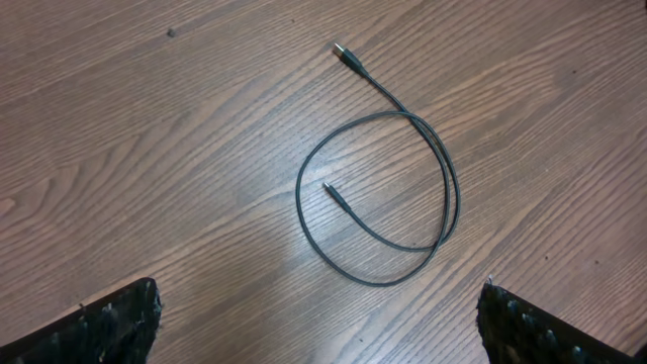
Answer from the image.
Distance of point <254, 102> from the lens? [metres] Just the number.
0.361
Distance of point <485, 37> from the lens? [metres] Just the number.
0.411
Distance of point <32, 124> from the lens? [metres] Just the number.
0.329
Distance of point <17, 83> from the lens? [metres] Just the number.
0.334
Distance of point <277, 305> from the lens? [metres] Just the number.
0.334
Distance of point <463, 271> from the lens? [metres] Just the number.
0.364
